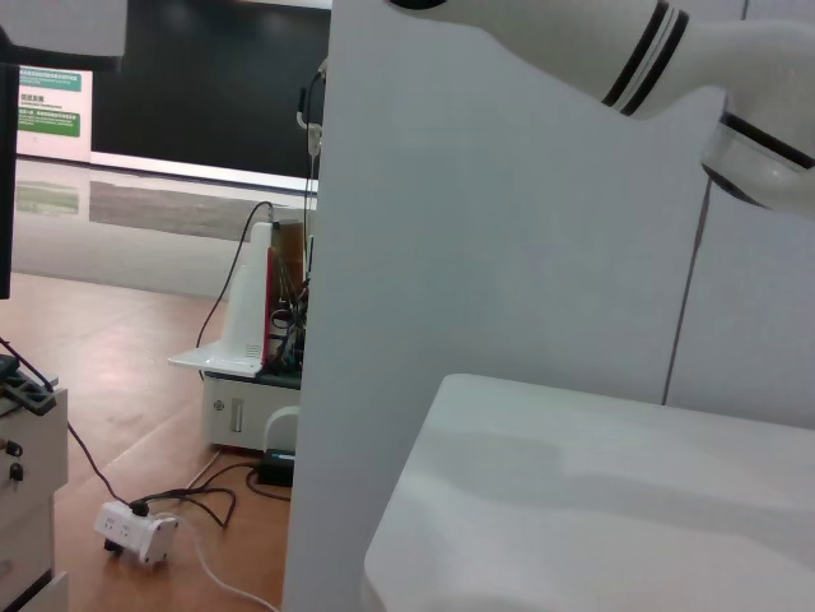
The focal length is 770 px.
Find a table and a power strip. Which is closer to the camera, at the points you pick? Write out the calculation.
Table: at (573, 511), depth ≈ 50.1 cm
Power strip: at (134, 528), depth ≈ 155.3 cm
Compare the depths: 50.1 < 155.3
Closer: table
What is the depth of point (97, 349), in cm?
272.4
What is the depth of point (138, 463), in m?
1.96
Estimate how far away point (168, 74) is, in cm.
474.0
